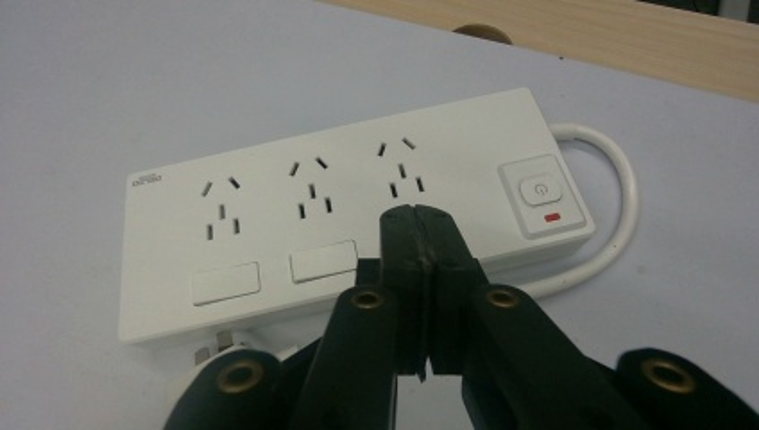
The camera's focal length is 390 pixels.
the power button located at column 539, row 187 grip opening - 0.018 m
